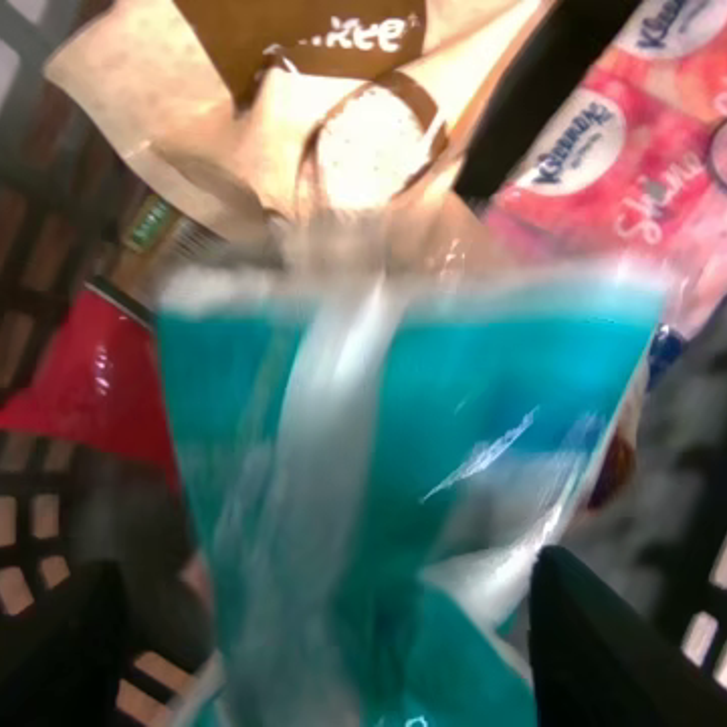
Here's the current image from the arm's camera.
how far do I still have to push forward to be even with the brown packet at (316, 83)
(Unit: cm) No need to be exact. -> The brown packet at (316, 83): 14cm.
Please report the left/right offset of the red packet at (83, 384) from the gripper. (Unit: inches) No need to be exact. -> Roughly 3in to the left.
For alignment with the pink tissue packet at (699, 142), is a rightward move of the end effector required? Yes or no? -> Yes
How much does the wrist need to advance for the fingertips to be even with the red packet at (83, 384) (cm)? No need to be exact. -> The red packet at (83, 384) is 13cm ahead.
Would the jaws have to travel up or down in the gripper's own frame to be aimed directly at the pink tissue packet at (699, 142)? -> It's up in the gripper's frame.
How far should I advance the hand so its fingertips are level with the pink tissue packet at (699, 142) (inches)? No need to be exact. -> Still 5in.
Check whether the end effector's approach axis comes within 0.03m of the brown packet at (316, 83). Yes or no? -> No
